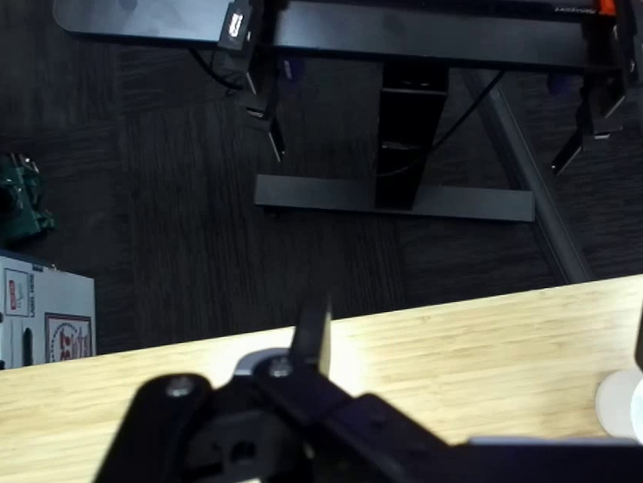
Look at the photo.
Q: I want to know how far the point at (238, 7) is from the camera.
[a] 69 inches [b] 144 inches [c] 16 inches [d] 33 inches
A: c
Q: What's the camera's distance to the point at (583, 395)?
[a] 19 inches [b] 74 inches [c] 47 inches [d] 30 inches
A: a
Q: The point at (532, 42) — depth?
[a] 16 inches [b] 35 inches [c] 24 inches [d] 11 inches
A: a
